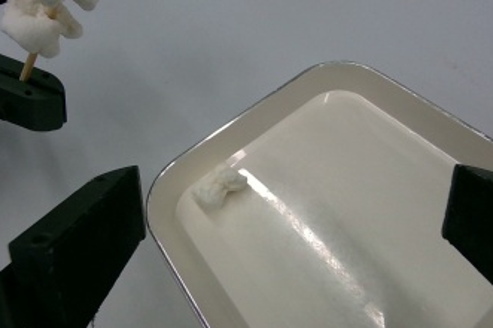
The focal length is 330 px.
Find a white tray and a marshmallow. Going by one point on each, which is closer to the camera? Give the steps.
White tray: pixel (322, 255), depth: about 14.9 cm
Marshmallow: pixel (27, 24), depth: about 11.0 cm
Compare the depths: 11.0 < 14.9
Closer: marshmallow
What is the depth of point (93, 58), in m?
0.269
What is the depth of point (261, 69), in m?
0.230
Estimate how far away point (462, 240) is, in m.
0.086
